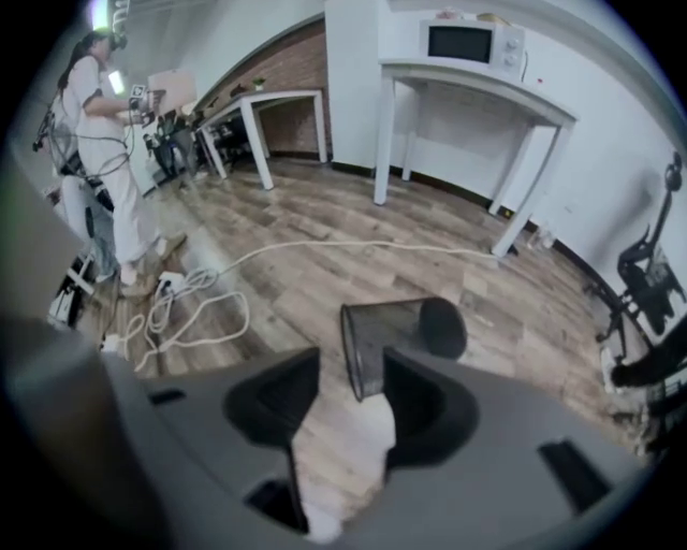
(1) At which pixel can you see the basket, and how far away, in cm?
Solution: column 404, row 337, 28.9 cm
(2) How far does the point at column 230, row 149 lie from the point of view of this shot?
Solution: roughly 183.5 cm
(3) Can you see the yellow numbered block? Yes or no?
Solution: no
